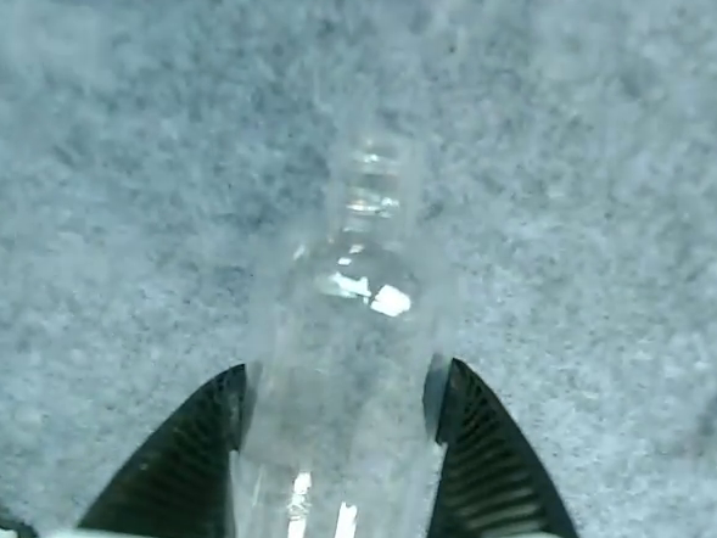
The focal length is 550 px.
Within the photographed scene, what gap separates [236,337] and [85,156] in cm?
5.3

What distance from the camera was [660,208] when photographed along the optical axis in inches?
4.75

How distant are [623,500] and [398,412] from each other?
0.07m

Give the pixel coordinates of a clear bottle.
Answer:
[358, 276]

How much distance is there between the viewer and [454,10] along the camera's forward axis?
10.6cm

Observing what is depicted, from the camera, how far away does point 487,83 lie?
11.1cm

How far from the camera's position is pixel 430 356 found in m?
0.13

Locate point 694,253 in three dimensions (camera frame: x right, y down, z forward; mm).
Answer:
(76, -3, 124)

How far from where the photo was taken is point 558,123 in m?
0.11

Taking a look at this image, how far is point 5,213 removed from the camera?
0.12 metres

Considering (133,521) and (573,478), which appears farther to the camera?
(573,478)

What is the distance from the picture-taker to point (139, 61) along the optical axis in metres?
0.11

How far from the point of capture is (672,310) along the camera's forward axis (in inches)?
5.12

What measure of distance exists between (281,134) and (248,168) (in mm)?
11

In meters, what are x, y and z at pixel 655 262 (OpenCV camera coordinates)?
(0.068, -0.002, 0.125)

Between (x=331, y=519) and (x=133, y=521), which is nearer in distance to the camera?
(x=133, y=521)

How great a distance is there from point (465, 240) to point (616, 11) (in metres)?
0.05

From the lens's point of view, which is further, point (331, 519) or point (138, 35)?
point (331, 519)
